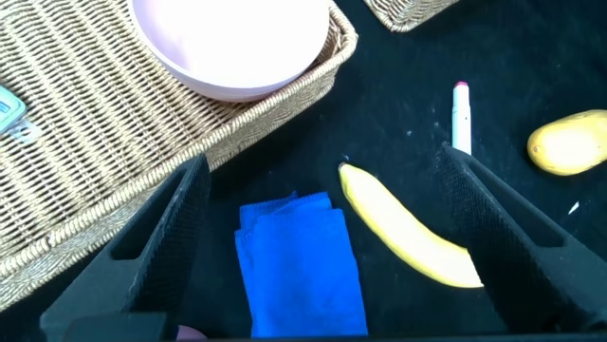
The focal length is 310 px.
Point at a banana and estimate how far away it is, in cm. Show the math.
Location: (408, 228)
Edges: (340, 181), (476, 287)
Span in the image = √((476 - 340)² + (287 - 181)²) = 172 px
Real span ≈ 15.1 cm
Distance from the camera = focal length × real span / span in the image = 310 × 15.1 / 172 = 27.2 cm
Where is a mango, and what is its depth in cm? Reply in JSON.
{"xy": [569, 142], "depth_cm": 30.7}
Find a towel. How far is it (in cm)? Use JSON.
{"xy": [299, 266], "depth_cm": 23.2}
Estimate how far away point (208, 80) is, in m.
0.21
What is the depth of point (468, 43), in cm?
37.0
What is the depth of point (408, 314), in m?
0.27
